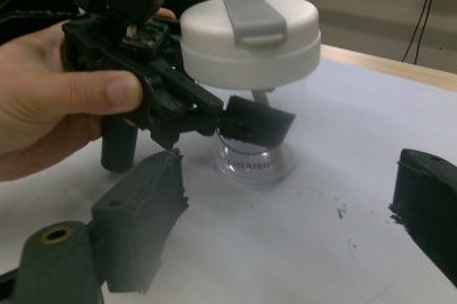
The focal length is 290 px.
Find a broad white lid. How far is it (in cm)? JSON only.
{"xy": [250, 34], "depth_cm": 13.3}
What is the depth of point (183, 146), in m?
0.253
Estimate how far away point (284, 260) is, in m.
0.166
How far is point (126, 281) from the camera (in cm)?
6.8
